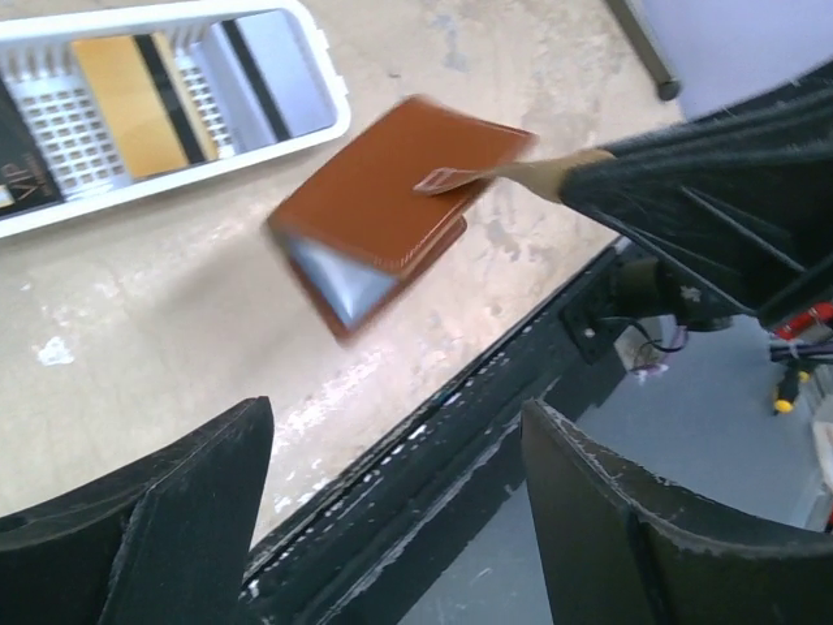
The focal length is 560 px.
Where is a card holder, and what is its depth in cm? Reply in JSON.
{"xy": [363, 231], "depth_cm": 21.8}
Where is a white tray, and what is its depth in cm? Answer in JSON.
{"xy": [26, 46], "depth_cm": 31.3}
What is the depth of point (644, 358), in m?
0.639
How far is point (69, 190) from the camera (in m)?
0.343
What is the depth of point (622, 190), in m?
0.185
